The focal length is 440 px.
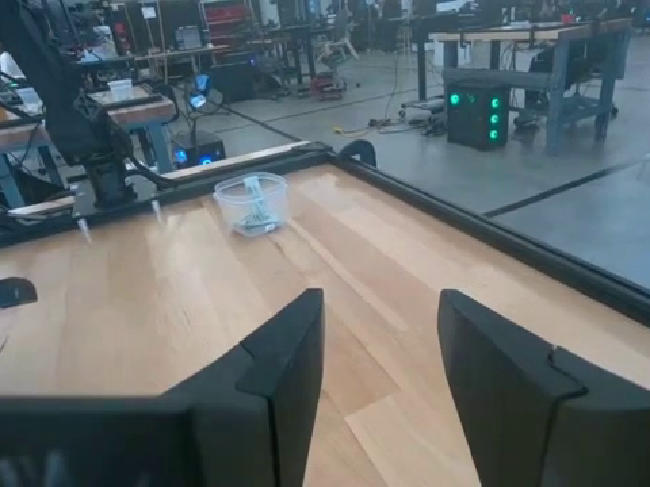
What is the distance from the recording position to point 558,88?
9.750ft

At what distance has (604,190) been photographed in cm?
243.6

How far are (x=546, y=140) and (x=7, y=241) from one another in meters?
3.47

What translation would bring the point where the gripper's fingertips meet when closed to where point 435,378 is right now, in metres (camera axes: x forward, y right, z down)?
(0.204, 0.065, 0.079)

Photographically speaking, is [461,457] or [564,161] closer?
[461,457]

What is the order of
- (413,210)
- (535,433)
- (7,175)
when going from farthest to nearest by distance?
1. (7,175)
2. (413,210)
3. (535,433)

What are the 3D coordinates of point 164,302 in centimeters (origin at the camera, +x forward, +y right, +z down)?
(45.6, -16.4, 6.0)

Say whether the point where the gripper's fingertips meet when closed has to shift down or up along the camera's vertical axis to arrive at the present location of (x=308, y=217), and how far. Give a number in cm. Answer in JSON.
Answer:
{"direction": "up", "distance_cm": 5.4}

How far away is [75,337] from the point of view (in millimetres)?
421

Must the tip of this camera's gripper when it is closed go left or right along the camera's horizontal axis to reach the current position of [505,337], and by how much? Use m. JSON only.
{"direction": "right", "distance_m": 0.017}

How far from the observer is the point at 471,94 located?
324.8 centimetres

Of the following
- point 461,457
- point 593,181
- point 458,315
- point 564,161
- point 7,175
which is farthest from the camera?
point 564,161

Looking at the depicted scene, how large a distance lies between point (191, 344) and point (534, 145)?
346.0cm

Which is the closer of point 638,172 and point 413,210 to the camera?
point 413,210

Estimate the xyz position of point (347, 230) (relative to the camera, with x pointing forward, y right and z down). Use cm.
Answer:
(55.1, 2.9, -1.6)

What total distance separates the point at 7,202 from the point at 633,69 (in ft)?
19.34

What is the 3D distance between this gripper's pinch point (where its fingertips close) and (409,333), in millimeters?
264

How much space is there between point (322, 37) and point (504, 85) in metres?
2.29

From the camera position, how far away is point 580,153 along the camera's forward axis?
9.839 feet

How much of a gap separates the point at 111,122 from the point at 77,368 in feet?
1.34

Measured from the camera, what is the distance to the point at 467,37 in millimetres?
3029

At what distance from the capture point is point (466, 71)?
3.36m

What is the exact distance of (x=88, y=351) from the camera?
39.9 cm

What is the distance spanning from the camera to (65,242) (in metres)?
0.64

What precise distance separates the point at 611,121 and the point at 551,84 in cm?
96.4

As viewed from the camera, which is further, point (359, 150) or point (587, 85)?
point (587, 85)

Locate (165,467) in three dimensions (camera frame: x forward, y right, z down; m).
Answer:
(0.036, -0.013, 0.018)
